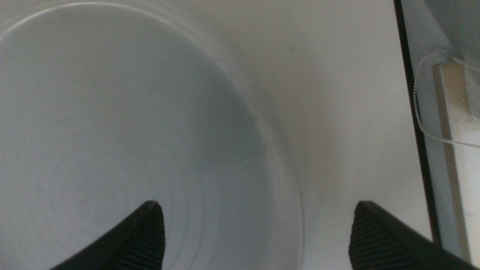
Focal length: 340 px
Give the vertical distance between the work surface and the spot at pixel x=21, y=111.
About 0.0 centimeters.
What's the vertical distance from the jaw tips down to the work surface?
About 2.5 centimeters.
